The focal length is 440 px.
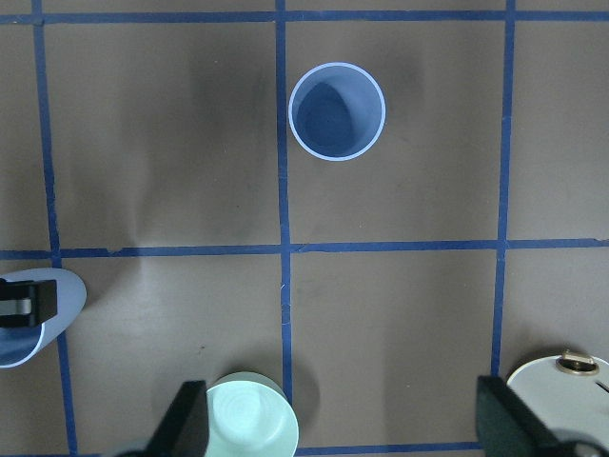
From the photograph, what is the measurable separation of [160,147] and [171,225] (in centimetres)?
8.2

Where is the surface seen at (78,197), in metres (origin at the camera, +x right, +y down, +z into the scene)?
(-0.239, -0.034, 0.465)

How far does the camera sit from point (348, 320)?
0.495m

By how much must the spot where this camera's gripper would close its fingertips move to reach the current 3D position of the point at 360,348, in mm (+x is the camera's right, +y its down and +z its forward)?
(50, 77, 339)

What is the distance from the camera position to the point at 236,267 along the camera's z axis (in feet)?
1.578

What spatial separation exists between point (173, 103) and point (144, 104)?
3.0cm

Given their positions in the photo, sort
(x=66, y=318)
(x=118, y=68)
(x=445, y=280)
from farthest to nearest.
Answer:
1. (x=445, y=280)
2. (x=118, y=68)
3. (x=66, y=318)

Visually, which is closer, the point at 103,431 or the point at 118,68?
the point at 118,68

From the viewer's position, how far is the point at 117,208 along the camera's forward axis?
1.535 ft

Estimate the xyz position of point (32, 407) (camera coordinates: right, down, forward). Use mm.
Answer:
(-308, 200, 497)

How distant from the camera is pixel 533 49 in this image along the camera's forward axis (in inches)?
18.01

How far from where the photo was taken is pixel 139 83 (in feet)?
1.473

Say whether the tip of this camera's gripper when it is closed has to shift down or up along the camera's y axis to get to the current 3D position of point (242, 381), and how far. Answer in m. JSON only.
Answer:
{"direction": "down", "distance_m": 0.099}

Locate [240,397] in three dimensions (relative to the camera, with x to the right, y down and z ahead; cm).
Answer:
(-7.4, 18.9, 49.8)

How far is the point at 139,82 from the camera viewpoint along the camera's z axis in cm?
44.9

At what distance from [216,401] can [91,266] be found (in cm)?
20.3

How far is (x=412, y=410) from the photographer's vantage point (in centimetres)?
51.3

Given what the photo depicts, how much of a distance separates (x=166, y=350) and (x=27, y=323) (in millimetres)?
167

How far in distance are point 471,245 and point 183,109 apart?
34.1cm

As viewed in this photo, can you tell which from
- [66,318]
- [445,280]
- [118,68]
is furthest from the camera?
[445,280]

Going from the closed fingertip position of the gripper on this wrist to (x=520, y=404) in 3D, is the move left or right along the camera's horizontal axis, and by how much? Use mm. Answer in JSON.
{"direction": "right", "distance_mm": 49}

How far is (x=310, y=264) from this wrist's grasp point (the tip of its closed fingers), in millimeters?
324

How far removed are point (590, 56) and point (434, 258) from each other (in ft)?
0.872

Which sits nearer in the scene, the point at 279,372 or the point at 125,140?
the point at 125,140

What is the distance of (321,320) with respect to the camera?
49.3cm

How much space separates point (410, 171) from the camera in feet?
1.553

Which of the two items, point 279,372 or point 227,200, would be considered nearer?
point 227,200
